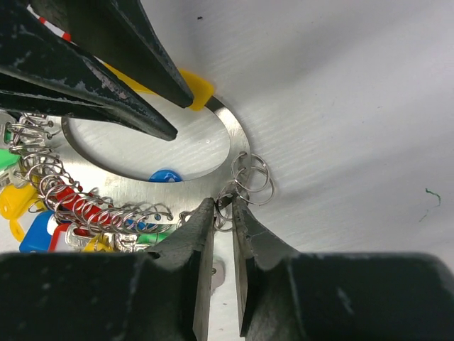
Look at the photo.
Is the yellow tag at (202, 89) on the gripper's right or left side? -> left
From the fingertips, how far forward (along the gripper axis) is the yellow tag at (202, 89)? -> ~1.9 inches
